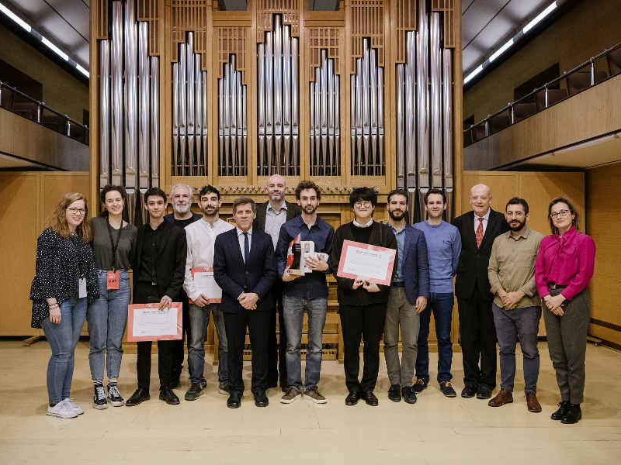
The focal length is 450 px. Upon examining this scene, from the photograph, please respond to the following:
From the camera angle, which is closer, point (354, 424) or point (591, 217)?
point (354, 424)

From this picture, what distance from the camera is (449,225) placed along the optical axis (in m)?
3.82

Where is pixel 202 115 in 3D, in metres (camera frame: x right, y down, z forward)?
(-1.25, -1.36, 5.16)

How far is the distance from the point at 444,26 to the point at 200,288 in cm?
413

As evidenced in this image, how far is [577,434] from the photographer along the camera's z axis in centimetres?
308

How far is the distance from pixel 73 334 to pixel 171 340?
73cm

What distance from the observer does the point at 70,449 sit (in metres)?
2.80

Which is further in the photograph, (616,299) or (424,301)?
(616,299)

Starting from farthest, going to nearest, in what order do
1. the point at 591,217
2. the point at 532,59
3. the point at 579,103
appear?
the point at 532,59 > the point at 591,217 > the point at 579,103

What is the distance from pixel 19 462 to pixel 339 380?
253 centimetres

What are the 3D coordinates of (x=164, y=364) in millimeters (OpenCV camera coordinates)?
(-1183, 1069, 3585)

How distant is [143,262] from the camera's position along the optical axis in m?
3.45

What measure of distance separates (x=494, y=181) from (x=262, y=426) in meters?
4.22

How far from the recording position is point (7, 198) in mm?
5656

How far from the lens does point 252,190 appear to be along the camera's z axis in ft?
16.9

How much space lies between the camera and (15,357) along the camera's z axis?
4.96 m

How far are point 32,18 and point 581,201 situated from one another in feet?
29.1

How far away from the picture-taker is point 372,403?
3506 millimetres

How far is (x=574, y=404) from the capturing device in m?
3.28

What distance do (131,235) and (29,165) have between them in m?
3.35

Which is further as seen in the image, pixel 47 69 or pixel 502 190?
pixel 47 69

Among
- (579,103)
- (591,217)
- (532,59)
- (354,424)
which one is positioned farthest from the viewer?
(532,59)

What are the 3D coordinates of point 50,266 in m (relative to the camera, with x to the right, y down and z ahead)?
(-1.84, 0.24, 3.11)
